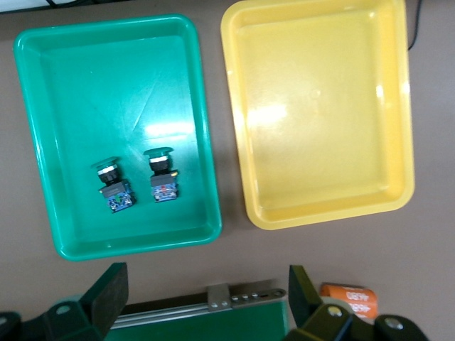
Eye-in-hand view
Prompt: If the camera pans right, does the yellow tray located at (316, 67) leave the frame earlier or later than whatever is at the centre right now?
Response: later

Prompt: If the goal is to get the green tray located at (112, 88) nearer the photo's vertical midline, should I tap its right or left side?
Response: left

